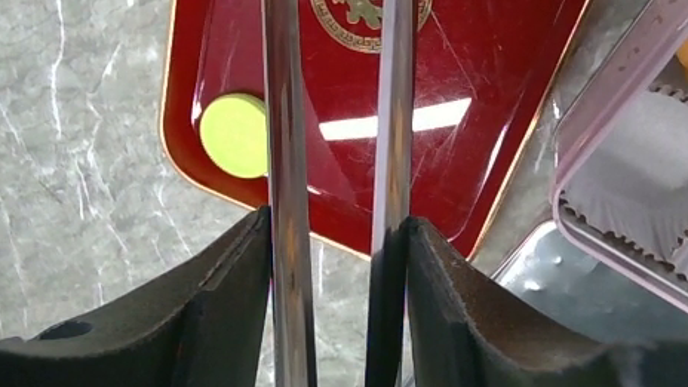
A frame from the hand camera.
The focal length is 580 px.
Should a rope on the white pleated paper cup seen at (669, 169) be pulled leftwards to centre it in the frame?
yes
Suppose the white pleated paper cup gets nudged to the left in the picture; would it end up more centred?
yes
